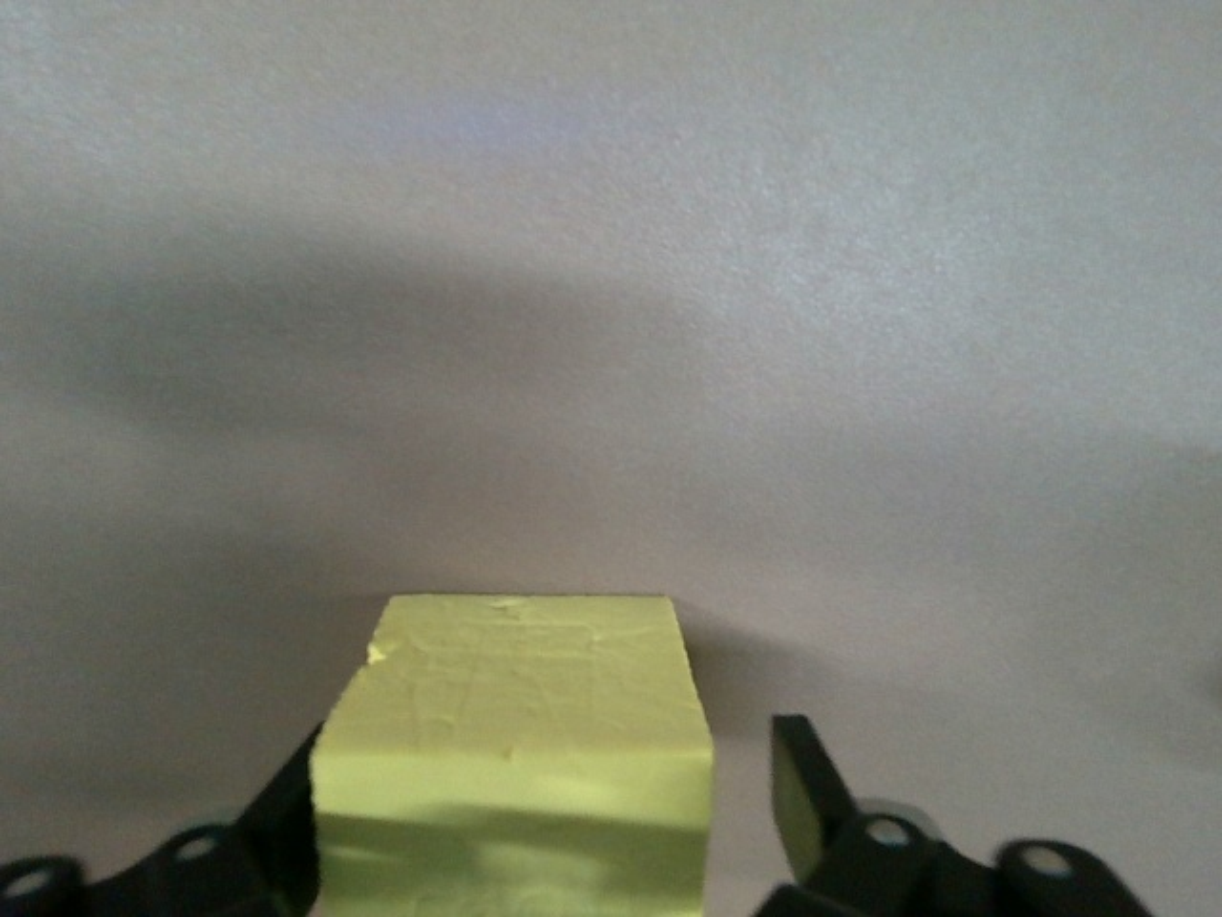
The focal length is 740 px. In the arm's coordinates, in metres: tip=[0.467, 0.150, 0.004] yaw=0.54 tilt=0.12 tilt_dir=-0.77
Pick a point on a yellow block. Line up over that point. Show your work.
Yellow block: pixel (510, 753)
Going straight down, the gripper lands at: (566, 730)
Gap right in the image ≈ -0.006 m
Gap up in the image ≈ 0.027 m (as if seen from straight overhead; perspective puts the point's pixel below the landing spot)
Image right, in the arm's axes = (cos(yaw), sin(yaw)) = (cos(0.54), sin(0.54)) = (0.858, 0.514)
Image up, in the arm's axes = (-sin(yaw), cos(yaw)) = (-0.514, 0.858)
Move = gap right × image right + gap up × image up = -0.006 × (0.858, 0.514) + 0.027 × (-0.514, 0.858) = (-0.019, 0.020) m
New position = tip + move = (0.467, 0.150) + (-0.019, 0.020) = (0.448, 0.170) m
Distance to move = √((-0.019)² + 0.020²) = 0.028 m
Lined up before moving (within 0.02 m)? 0.028 ≥ 0.02, so no
